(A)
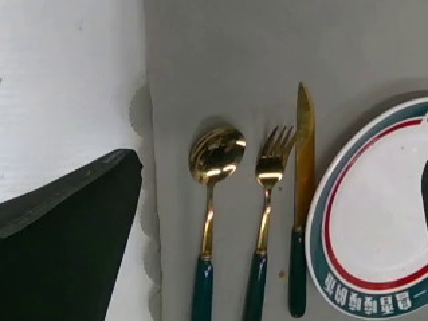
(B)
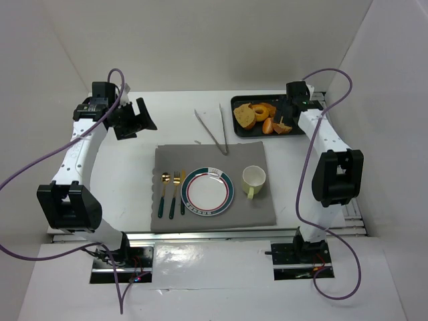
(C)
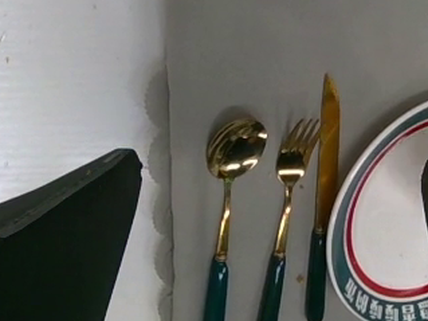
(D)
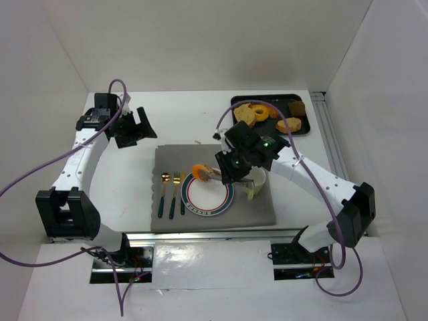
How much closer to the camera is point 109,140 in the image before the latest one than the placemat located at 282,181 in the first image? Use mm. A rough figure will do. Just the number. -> 73
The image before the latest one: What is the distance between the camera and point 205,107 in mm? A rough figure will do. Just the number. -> 321
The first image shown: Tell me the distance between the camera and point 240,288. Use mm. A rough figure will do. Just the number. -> 417
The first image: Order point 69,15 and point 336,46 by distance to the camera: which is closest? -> point 69,15
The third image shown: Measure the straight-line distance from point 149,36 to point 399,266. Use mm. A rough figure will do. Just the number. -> 269
